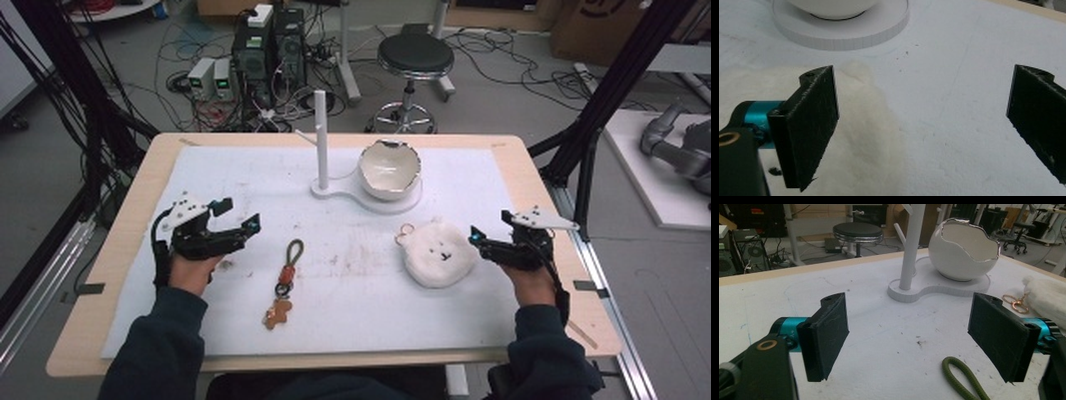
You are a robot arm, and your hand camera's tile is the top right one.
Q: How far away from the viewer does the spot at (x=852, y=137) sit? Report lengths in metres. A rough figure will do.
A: 0.19 metres
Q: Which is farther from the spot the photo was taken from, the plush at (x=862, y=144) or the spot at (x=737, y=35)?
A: The spot at (x=737, y=35)
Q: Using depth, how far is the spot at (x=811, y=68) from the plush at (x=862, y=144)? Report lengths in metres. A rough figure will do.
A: 0.10 metres
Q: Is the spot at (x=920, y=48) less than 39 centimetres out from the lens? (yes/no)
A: Yes
